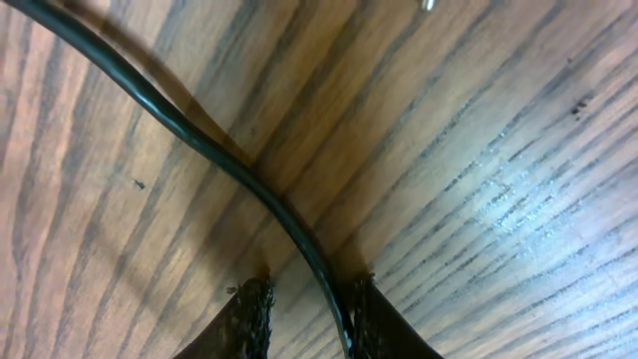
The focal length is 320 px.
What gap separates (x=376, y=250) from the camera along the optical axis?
0.088 m

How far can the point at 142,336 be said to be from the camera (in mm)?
115

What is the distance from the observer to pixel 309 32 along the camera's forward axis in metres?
0.065

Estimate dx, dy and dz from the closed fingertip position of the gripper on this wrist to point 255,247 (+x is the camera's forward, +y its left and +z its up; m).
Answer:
(-0.003, 0.017, 0.015)

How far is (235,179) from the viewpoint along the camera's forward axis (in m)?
0.079

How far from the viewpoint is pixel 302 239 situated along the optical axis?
8.5cm

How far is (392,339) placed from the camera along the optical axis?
0.063m

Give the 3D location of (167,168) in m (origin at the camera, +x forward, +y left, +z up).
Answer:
(0.082, 0.038, 0.002)

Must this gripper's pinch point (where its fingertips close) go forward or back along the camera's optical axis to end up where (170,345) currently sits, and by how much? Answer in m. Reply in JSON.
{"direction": "forward", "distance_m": 0.021}

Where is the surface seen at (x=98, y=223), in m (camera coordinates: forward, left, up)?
(0.093, 0.063, -0.013)

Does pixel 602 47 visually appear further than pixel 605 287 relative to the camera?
No

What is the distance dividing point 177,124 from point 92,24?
1.04 inches

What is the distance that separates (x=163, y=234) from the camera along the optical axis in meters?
0.092

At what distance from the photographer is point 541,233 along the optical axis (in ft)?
0.265

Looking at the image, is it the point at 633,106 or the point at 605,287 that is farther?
the point at 605,287

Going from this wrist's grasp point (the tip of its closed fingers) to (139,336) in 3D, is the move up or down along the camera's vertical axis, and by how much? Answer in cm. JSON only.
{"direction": "down", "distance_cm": 2.2}

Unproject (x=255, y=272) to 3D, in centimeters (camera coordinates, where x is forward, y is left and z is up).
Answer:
(9.6, 1.8, -2.8)

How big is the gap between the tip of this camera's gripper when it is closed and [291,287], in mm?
8

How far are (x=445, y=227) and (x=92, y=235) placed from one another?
0.329 feet

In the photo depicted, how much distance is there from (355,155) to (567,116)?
0.148ft

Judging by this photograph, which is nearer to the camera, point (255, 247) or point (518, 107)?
point (518, 107)

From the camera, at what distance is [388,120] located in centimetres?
7.1

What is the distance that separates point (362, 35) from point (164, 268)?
0.283ft

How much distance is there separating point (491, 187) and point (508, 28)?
0.114 feet

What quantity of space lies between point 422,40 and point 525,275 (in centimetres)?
6.9
